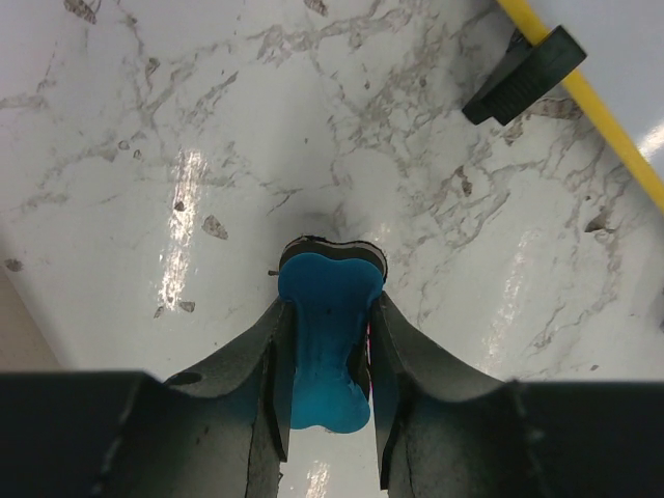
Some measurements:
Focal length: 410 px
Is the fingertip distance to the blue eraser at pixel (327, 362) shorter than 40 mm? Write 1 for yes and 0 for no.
1
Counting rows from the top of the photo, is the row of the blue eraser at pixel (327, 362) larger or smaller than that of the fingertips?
larger
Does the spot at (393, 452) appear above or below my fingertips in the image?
below
